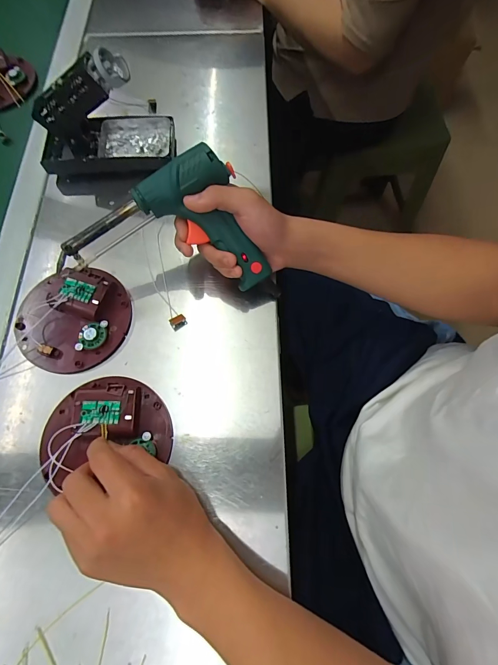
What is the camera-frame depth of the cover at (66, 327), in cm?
35.6
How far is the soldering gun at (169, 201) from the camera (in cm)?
33.3
